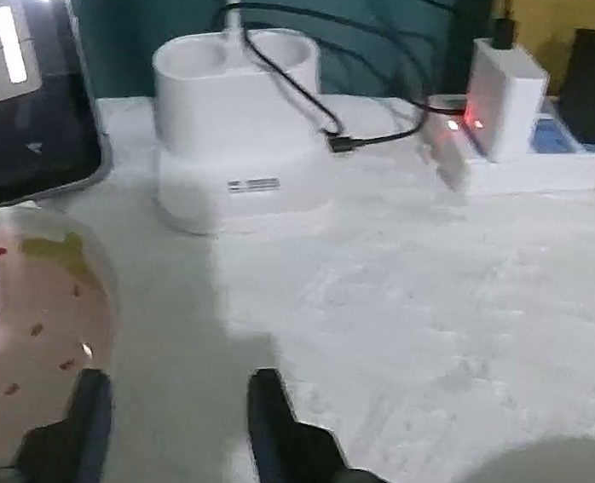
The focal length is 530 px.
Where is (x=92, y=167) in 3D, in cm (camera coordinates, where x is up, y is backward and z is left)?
(4.3, -27.9, 11.5)

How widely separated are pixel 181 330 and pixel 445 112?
208 mm

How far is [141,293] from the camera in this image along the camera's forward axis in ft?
0.82

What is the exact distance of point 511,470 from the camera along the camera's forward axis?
200 mm

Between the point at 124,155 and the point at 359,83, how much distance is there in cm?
16.5

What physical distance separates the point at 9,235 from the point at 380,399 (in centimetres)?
18.0

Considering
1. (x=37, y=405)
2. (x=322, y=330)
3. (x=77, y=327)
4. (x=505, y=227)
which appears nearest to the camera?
(x=37, y=405)

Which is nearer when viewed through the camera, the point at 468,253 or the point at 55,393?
the point at 55,393

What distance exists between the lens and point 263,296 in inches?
10.02

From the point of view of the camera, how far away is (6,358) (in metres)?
0.21

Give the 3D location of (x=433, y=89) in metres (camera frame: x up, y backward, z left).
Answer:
(0.106, -0.356, -0.100)

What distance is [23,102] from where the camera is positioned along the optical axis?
0.25 m

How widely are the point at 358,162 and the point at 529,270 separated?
0.12 m

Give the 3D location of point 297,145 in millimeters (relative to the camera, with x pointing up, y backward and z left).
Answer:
(55, -303, -1)

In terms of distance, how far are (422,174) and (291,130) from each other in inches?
3.40

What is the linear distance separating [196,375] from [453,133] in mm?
205

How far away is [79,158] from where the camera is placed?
275 millimetres

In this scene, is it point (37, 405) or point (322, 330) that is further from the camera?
point (322, 330)

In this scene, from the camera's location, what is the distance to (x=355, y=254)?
275mm

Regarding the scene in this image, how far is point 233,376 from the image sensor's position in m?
0.23

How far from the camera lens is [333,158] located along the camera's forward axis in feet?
1.06

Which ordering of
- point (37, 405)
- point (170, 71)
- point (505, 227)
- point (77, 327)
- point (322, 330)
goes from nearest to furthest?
point (37, 405), point (77, 327), point (322, 330), point (170, 71), point (505, 227)

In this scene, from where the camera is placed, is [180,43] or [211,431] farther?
[180,43]
